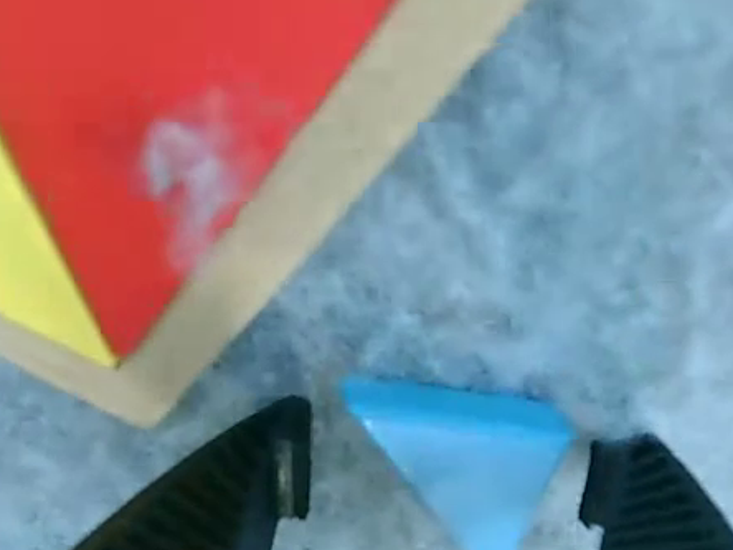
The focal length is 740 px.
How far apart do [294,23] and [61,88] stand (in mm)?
26

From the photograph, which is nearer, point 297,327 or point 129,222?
point 129,222

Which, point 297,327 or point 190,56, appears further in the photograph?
point 297,327

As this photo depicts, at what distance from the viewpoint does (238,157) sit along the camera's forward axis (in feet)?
0.268

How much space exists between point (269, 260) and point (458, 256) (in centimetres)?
2.5

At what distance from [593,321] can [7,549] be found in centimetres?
12.5

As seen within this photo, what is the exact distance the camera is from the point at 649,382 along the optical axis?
0.108 m

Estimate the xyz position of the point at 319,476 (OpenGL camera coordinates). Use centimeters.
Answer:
(-0.8, -3.5, -12.8)

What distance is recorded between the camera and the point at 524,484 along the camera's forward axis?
111mm

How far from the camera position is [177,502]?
0.309 ft

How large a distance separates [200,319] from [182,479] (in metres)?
0.021

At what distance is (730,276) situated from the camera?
0.316 ft

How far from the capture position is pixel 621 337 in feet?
0.340

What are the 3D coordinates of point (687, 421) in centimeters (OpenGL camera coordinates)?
(4.8, -2.2, -11.2)

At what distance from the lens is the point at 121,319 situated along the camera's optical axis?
98 mm

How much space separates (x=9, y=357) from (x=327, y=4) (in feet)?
0.226

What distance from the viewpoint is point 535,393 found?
0.366 feet

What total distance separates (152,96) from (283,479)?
0.058m

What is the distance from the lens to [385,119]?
78 mm

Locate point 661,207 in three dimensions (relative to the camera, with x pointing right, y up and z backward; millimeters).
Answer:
(36, 8, -91)
